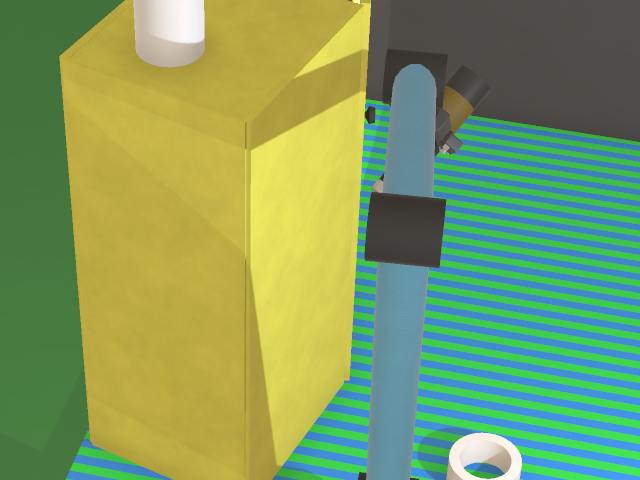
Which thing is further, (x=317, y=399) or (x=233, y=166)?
(x=317, y=399)

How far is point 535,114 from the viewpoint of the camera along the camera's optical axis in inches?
127.73

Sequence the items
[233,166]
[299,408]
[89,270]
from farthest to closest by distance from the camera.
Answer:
[299,408], [89,270], [233,166]

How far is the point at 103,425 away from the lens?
8.423ft

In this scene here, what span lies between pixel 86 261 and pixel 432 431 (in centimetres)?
62.4

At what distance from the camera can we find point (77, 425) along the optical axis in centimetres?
357.4

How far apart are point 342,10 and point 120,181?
36.3 cm

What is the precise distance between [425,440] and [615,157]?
813 mm

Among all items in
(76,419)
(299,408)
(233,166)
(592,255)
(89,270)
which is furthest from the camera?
(76,419)

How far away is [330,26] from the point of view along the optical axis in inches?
88.00

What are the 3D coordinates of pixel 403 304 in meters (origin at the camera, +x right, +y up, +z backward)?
(0.095, -0.073, -1.973)

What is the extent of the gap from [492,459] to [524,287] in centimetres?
40.9

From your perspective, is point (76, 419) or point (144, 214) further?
point (76, 419)

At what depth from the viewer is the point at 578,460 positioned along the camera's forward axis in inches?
102.96

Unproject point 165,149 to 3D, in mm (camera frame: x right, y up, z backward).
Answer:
(-192, 112, -2164)

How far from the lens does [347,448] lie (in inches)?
103.14

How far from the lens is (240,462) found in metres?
2.459

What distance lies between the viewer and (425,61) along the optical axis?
234.3 cm

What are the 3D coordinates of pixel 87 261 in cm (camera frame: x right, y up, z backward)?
(-31.6, -2.9, -236.5)

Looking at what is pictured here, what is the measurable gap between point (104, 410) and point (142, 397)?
9.1 cm

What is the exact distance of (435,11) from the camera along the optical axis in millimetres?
3152

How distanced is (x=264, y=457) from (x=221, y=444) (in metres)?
0.081
